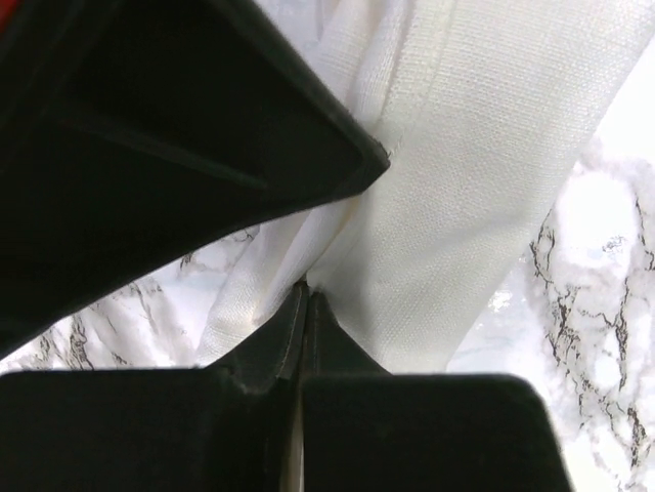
Q1. what's the gap in depth from the point at (121,104) to the point at (326,99)
Answer in cm. Just the number.
A1. 2.1

Q2. how far between the point at (45,341) and the point at (432,94)
Answer in cm. Just the number.
A2. 19.6

Q3. How far do you reckon the point at (388,302) is from the point at (198,119) (cm)? Just the number.
A3. 10.3

Q4. For this image, is the point at (432,94) less than 7 cm away from the camera? (Y/N)
A4. N

Q5. Please tell me whether the point at (45,341) or the point at (410,177) is farther from the camera.
A5. point at (45,341)

Q6. What is the depth value of the point at (198,119) (cm)? Just the number.
A6. 6.7

Q7. Estimate depth: the point at (388,302). Answer in cm. Just the number.
A7. 15.0

Q8. Calculate the distance from the point at (121,104) to the point at (326,99). Answer in cm. Just the number.
A8. 3.7

